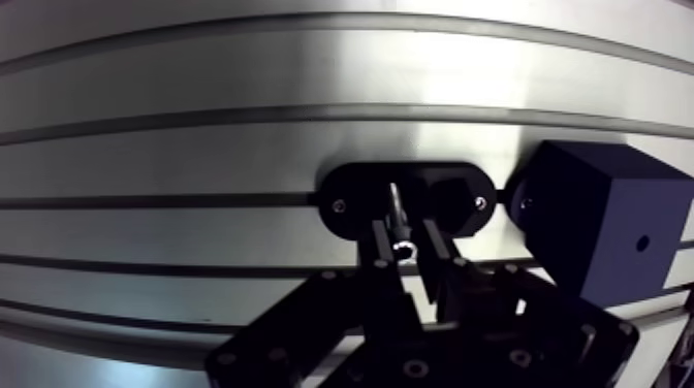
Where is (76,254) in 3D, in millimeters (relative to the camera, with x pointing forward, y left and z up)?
(242, 185, -41)

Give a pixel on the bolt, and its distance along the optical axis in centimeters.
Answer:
[395,202], 19.5 centimeters

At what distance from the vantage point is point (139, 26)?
0.188 metres

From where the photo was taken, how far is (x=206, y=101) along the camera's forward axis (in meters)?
0.206

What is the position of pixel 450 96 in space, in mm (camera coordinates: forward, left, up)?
(206, -65, 56)

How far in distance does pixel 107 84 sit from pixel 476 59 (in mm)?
211

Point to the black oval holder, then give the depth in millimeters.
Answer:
[346,197], 215 millimeters

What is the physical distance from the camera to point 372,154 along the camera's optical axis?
218mm

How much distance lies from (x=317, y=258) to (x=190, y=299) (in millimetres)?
95

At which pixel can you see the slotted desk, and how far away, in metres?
[207, 84], 0.202 metres

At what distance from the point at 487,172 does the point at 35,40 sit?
297 mm

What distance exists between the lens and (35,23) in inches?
7.12

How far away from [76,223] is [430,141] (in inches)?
9.34

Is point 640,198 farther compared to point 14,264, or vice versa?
point 14,264

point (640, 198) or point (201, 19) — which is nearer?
point (640, 198)

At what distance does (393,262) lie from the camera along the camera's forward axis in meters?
0.140

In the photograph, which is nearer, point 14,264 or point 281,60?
point 281,60

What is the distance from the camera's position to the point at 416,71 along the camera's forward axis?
0.201 m

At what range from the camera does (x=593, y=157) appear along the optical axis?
0.593 ft

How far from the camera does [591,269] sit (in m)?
0.169

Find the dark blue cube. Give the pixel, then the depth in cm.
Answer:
[589, 222], 17.0 cm
